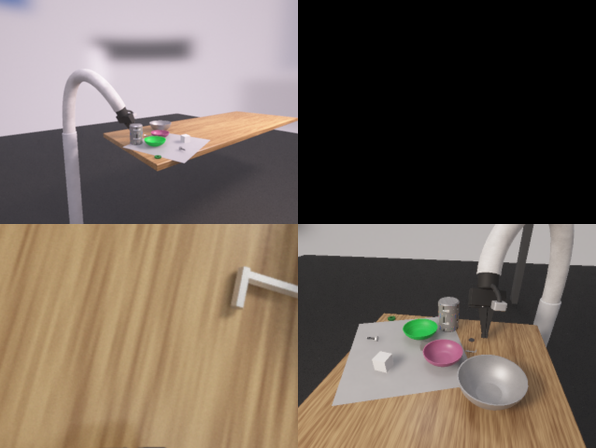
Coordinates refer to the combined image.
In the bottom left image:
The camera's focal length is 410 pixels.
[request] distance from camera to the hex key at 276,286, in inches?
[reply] Roughly 5.6 inches
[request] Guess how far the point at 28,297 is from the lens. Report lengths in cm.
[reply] Roughly 12.3 centimeters
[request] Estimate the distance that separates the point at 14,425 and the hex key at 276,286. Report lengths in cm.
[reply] Roughly 9.6 centimeters
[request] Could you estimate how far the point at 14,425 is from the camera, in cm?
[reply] Roughly 11.6 centimeters
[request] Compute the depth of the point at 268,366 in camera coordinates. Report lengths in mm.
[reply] Roughly 140 millimeters
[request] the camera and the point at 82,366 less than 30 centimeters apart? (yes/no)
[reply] Yes
